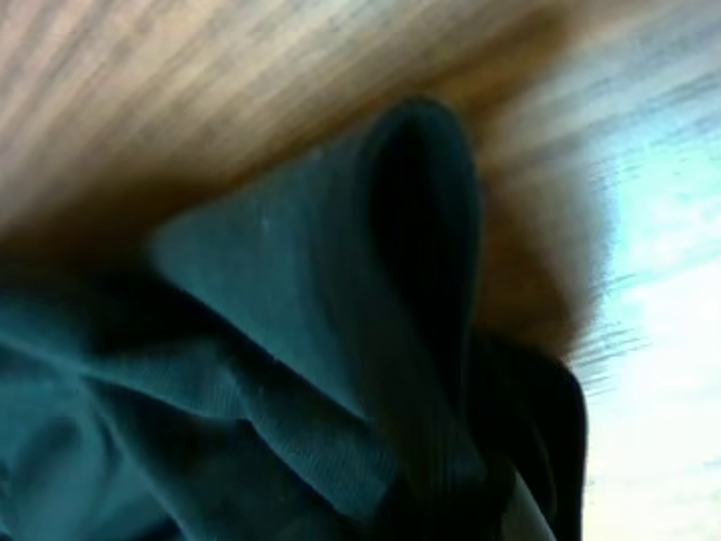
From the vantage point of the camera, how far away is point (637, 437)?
0.681ft

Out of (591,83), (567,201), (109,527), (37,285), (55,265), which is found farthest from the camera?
(109,527)

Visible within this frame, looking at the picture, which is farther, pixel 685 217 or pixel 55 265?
pixel 55 265

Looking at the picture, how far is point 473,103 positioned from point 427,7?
2.3 centimetres

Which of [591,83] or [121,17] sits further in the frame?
[121,17]

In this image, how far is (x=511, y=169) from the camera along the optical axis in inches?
6.04

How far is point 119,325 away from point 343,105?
10.8 cm

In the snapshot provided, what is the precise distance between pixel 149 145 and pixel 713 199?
150mm

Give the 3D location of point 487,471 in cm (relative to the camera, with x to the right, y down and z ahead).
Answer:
(1.7, 2.7, 8.5)

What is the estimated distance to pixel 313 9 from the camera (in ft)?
0.47

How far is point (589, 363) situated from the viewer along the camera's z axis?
0.19 meters

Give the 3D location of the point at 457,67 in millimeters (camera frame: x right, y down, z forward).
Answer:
(22, -45, 140)

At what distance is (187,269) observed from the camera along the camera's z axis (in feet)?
0.64

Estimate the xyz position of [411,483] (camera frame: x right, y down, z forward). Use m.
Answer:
(0.007, 0.027, 0.083)

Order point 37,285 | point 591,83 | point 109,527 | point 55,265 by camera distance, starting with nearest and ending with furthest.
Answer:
point 591,83
point 37,285
point 55,265
point 109,527

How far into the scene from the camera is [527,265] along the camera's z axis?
0.17m

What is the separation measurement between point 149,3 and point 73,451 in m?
0.23

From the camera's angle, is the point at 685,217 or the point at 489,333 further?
the point at 489,333

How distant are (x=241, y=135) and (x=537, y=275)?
0.09m

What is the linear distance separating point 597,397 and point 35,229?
19.8 cm

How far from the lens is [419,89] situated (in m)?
0.15

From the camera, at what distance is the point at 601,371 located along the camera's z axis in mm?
191

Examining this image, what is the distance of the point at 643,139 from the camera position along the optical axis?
0.14m
